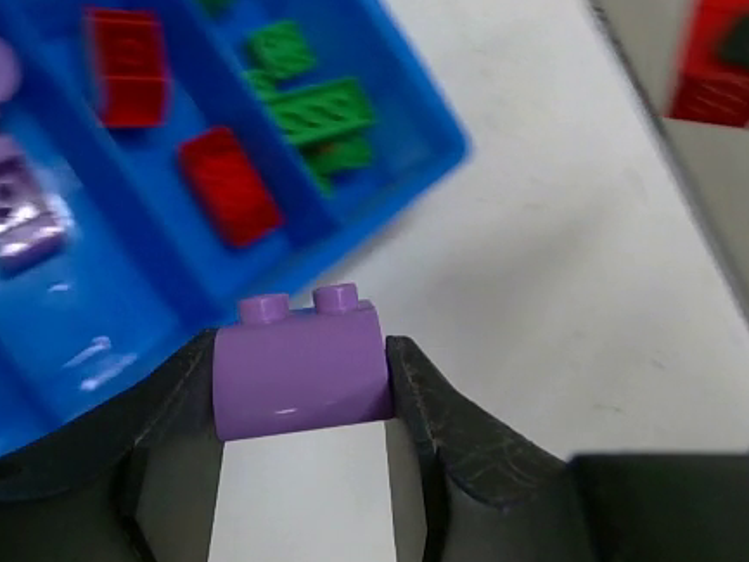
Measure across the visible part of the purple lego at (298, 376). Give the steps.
Physical span ≈ 2.4 cm
Edge pixels: (290, 311), (306, 430)
Apparent span = √((306 - 290)² + (430 - 311)²) = 120 px
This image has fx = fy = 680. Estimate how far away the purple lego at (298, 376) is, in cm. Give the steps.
Depth = focal length × physical span / apparent span = 680 × 2.4 / 120 = 13.6 cm
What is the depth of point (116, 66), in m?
0.331
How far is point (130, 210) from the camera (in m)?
0.326
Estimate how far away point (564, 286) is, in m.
0.525
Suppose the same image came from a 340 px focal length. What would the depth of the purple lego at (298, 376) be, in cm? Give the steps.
Depth = focal length × physical span / apparent span = 340 × 2.4 / 120 = 6.8 cm
